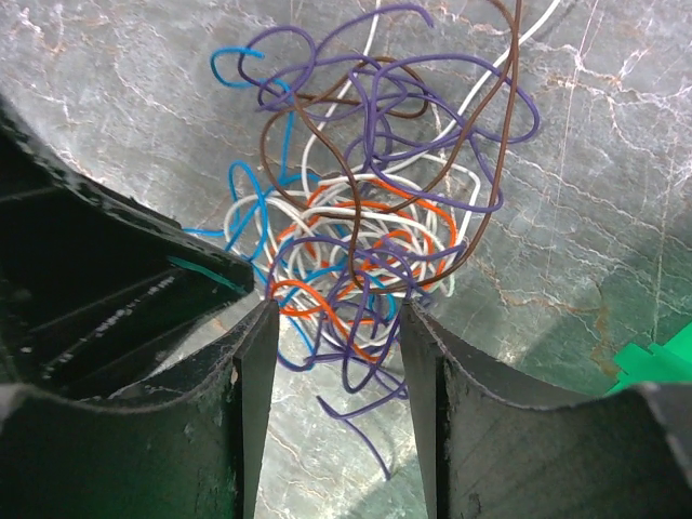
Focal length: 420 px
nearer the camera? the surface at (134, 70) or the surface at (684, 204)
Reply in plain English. From the camera's viewpoint, the closer of the surface at (134, 70) and the surface at (684, 204) is the surface at (684, 204).
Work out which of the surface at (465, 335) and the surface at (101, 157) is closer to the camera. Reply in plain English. Of the surface at (101, 157) and the surface at (465, 335), the one nearer the lens is the surface at (465, 335).
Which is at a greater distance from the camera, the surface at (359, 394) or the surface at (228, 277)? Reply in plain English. Comparing the surface at (359, 394) with the surface at (228, 277), the object at greater depth is the surface at (359, 394).
